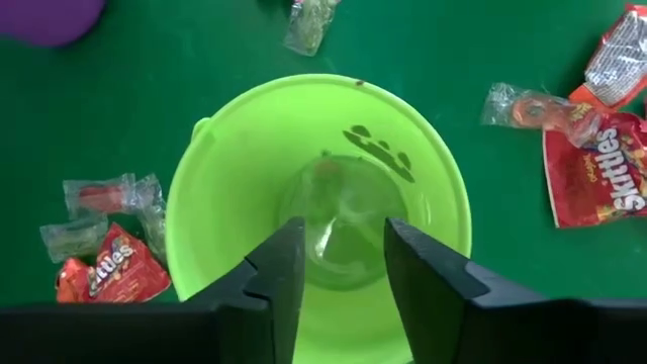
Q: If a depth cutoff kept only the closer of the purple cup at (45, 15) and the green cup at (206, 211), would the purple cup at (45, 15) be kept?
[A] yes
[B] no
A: B
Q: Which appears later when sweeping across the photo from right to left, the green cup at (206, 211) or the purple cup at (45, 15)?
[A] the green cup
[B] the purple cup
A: B
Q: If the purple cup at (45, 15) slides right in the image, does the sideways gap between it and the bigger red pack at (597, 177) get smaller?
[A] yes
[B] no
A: A
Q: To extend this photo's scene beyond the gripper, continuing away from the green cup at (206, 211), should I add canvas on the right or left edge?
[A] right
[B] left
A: A
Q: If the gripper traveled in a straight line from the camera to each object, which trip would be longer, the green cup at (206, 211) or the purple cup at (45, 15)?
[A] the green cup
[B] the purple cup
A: B
